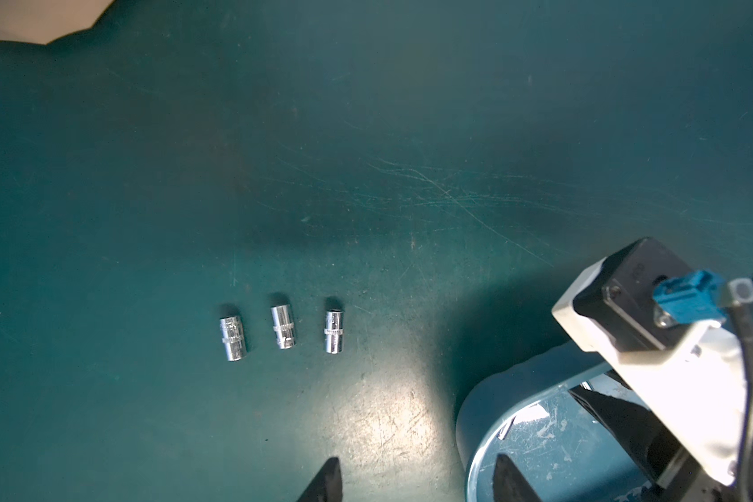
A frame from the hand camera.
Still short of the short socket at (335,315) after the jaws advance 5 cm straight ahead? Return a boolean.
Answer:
True
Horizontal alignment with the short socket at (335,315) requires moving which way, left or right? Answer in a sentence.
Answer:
Compared with the jaws, the short socket at (335,315) is off to the left.
